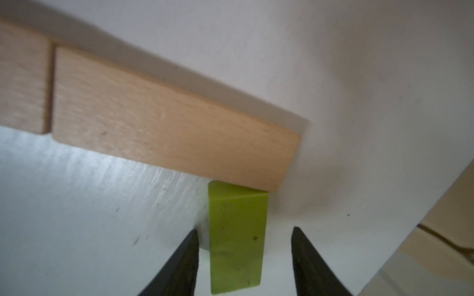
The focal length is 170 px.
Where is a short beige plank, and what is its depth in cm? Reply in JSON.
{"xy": [124, 115], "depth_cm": 6.1}
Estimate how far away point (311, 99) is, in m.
0.09
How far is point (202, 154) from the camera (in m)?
0.07
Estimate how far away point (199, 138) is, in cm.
7.1
